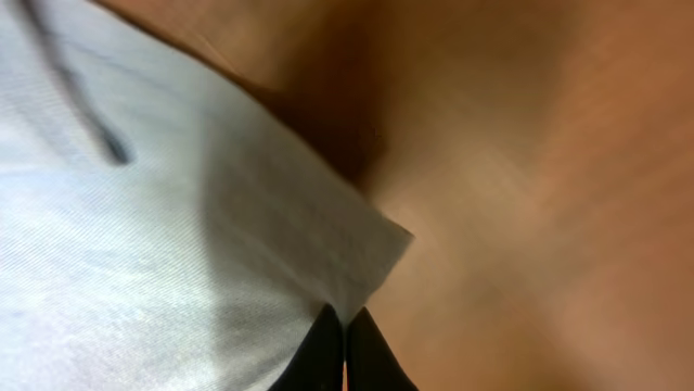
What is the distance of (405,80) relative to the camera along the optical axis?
8.5 cm

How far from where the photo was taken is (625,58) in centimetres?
8.2

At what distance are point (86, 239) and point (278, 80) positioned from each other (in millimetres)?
77

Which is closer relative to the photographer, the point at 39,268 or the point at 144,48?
the point at 144,48

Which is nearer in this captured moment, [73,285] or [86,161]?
[86,161]

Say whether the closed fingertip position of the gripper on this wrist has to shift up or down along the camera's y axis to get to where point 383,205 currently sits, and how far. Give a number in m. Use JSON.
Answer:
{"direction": "up", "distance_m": 0.031}

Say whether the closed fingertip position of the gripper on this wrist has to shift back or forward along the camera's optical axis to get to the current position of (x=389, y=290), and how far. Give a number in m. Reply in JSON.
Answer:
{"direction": "forward", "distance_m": 0.024}

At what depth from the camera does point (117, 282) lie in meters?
0.114

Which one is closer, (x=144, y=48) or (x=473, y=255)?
(x=144, y=48)

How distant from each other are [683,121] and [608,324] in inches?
2.97

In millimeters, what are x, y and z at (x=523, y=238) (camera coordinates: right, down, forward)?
(55, 14, 108)

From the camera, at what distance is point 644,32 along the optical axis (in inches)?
3.13

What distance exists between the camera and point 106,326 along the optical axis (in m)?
0.124

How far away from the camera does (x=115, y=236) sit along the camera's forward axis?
0.343 feet

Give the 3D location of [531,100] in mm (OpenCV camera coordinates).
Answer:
(47, -23, 87)

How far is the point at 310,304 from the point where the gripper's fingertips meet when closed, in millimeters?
22

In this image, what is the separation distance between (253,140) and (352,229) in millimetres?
38

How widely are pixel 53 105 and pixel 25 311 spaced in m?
0.082

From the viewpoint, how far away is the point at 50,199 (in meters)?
0.099

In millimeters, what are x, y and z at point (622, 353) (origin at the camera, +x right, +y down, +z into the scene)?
(107, 61, 133)

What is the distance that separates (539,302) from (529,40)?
8.7cm

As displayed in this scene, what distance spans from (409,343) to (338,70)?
10.2cm

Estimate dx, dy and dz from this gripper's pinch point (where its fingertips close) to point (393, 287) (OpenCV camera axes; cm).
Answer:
(1.7, -0.4, 2.3)

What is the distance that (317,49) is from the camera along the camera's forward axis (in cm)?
8.2

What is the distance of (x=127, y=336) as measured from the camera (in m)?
0.125
